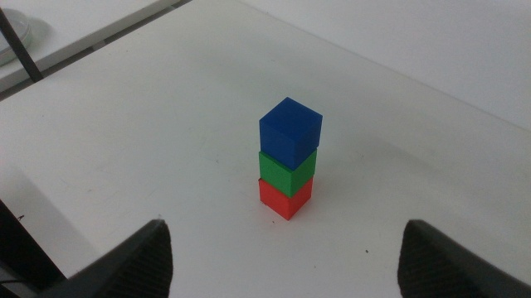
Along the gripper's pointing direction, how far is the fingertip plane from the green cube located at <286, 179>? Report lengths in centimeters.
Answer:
Around 28.9 cm to go.
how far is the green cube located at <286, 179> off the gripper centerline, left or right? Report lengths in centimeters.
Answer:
1.6 cm to the right, approximately.
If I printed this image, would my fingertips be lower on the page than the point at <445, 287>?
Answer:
No.
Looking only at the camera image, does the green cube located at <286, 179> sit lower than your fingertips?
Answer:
No.
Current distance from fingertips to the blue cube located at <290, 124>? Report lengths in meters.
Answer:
Around 0.273 m, I'd say.
